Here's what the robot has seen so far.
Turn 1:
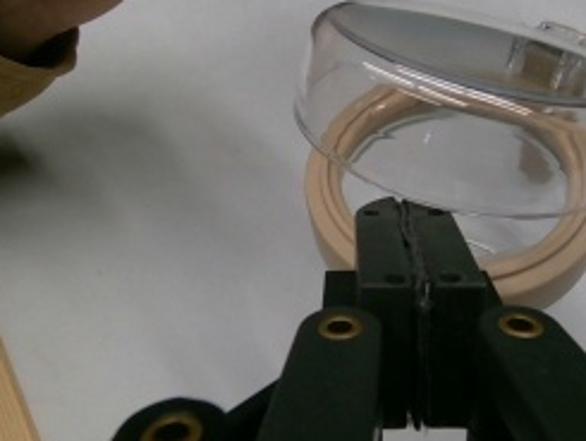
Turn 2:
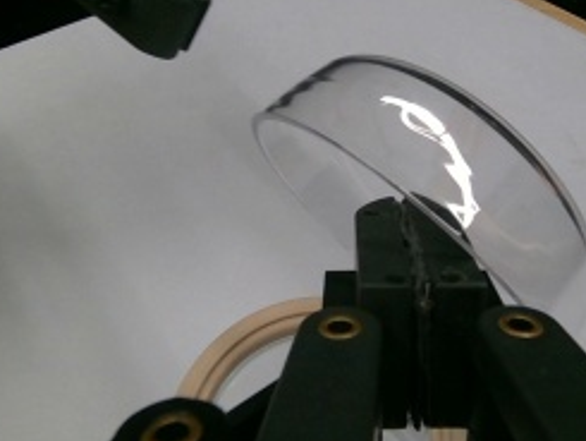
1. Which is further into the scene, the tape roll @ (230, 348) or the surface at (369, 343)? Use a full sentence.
Of the tape roll @ (230, 348) and the surface at (369, 343), the more distant from the viewpoint is the tape roll @ (230, 348).
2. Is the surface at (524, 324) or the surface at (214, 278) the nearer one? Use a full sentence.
Comparing the surface at (524, 324) with the surface at (214, 278), the nearer to the camera is the surface at (524, 324).
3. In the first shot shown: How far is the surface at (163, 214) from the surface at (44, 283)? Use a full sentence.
The surface at (163, 214) and the surface at (44, 283) sit about 6.0 cm from each other.
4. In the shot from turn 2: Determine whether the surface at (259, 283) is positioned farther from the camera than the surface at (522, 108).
nope
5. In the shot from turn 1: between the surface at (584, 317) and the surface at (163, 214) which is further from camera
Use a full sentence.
Comparing the surface at (584, 317) with the surface at (163, 214), the object at greater depth is the surface at (163, 214).
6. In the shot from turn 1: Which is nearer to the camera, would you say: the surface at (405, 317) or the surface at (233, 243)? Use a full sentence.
In the comparison between the surface at (405, 317) and the surface at (233, 243), the closer to the camera is the surface at (405, 317).
